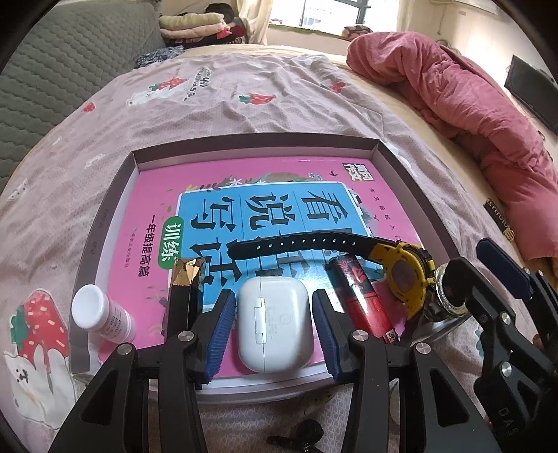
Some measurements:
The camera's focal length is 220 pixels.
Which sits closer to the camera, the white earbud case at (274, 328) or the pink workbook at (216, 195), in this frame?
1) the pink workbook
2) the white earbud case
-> 2
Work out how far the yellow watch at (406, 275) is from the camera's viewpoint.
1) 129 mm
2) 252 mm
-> 1
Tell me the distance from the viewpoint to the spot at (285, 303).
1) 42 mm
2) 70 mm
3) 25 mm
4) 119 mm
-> 4
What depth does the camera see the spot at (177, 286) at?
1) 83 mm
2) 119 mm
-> 2
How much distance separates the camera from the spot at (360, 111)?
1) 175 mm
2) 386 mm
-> 2
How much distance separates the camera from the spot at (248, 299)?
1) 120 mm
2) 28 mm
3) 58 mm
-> 1
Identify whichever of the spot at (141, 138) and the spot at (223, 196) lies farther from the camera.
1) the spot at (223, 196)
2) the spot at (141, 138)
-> 2
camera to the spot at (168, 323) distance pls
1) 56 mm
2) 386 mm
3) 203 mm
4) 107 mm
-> 4
